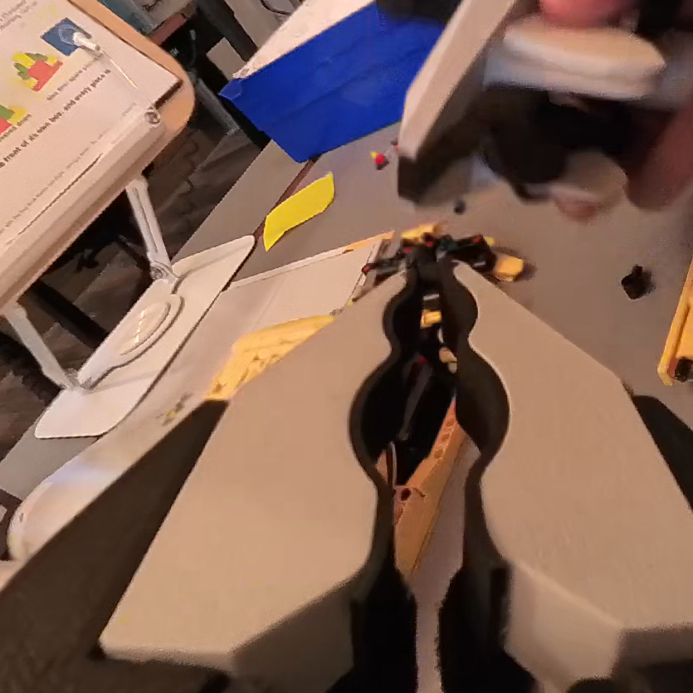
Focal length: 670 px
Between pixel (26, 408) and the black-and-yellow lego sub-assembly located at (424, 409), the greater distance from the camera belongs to pixel (26, 408).
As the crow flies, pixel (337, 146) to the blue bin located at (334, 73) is 9.3 cm.
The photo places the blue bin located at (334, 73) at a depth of 60.0 cm.
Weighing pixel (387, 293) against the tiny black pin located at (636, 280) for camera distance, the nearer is pixel (387, 293).
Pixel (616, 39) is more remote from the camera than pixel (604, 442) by 9.3 cm.
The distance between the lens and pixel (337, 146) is 68.3 cm.
